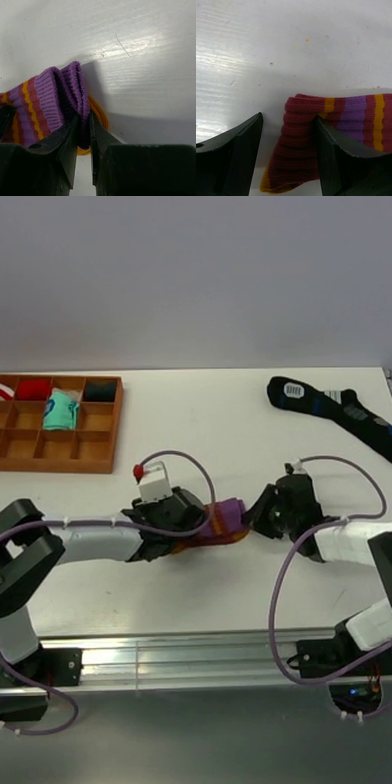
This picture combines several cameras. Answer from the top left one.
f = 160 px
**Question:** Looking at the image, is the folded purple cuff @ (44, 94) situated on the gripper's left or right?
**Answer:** left

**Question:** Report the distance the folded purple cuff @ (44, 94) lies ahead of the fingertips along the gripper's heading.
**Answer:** 0.6 inches

